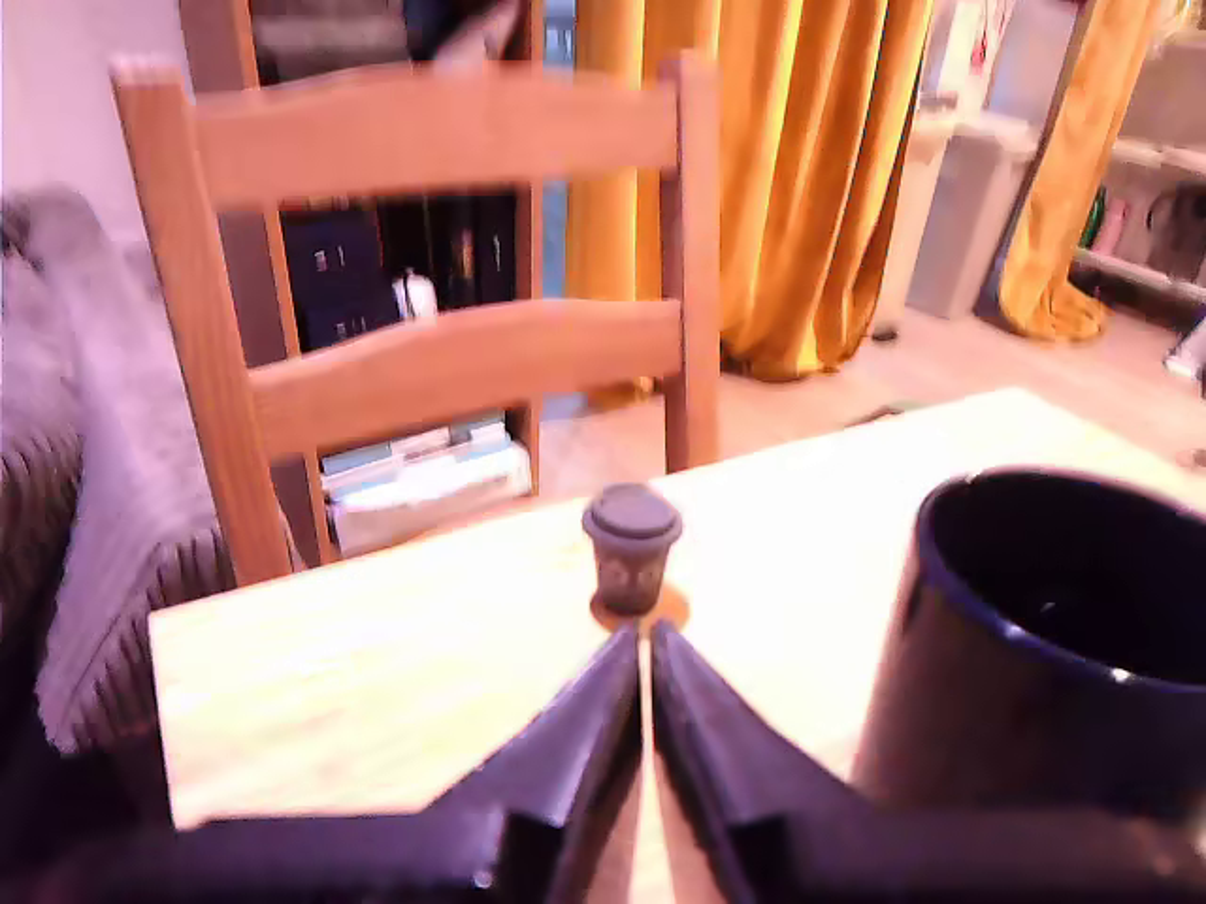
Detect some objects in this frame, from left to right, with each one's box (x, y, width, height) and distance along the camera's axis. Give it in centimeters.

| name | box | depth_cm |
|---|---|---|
| gray blanket | [4, 190, 230, 561] | 45.6 |
| wooden chair | [113, 56, 605, 528] | 43.2 |
| stack of papers | [322, 422, 209, 134] | 138.0 |
| yellow curtain | [567, 0, 364, 379] | 177.5 |
| small brown coffee cup | [582, 484, 100, 132] | 29.0 |
| black pot | [854, 471, 352, 354] | 24.4 |
| yellow curtain | [999, 0, 162, 339] | 245.2 |

